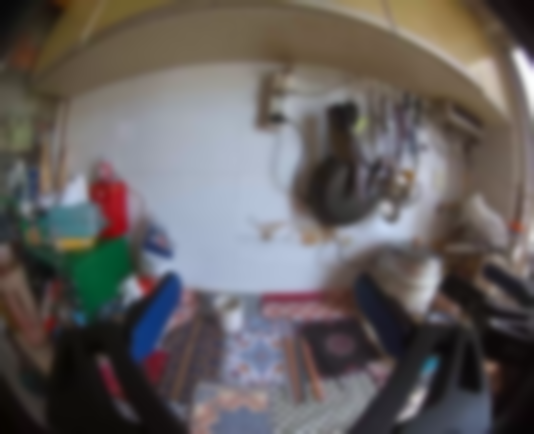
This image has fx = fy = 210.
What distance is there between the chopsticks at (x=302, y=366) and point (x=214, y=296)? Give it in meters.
~0.411 m
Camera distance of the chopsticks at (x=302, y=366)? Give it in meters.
The depth is 0.431 m.
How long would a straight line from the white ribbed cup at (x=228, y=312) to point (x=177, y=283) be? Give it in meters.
They're about 0.488 m apart.
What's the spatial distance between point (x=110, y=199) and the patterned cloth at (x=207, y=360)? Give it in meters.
Close to 0.589 m.
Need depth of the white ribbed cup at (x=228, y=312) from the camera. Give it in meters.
0.528 m or so.
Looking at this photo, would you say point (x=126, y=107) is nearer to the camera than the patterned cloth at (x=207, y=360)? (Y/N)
N.
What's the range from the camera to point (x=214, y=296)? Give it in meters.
0.704 m from the camera.
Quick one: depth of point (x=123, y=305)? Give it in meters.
Point (x=123, y=305) sits about 0.478 m away.
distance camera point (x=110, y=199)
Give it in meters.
Looks like 0.539 m.
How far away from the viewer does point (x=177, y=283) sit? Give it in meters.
Its depth is about 0.107 m.
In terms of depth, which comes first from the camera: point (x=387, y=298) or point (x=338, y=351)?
Point (x=387, y=298) is nearer.
